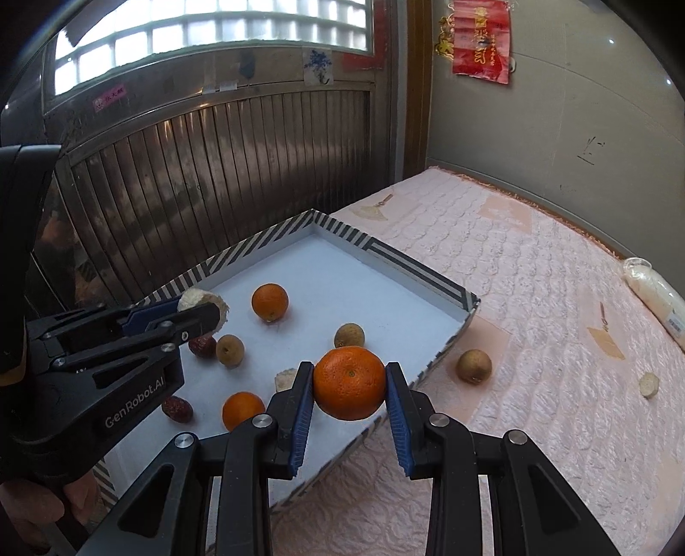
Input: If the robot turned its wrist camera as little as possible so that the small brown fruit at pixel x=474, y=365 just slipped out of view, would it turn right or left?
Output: Left.
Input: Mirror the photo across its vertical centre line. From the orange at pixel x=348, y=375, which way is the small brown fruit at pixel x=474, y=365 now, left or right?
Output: Left.
